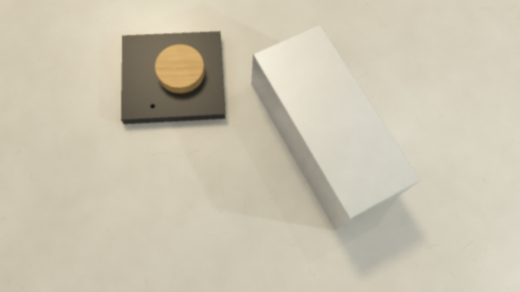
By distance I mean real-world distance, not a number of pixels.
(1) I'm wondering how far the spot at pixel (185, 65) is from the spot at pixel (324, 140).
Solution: 16.2 centimeters.
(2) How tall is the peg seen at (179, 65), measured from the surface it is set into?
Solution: 1.3 centimeters.
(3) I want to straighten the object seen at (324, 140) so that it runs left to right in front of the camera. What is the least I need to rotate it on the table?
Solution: 62 deg.
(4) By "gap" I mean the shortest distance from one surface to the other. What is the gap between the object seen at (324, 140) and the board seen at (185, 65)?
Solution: 2.8 centimeters.
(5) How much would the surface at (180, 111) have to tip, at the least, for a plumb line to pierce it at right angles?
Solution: 0 deg.
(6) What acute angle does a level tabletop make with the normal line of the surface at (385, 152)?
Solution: 90 deg.
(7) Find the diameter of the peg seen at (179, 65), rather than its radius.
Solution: 4.8 centimeters.
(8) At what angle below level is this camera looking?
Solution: 71 deg.
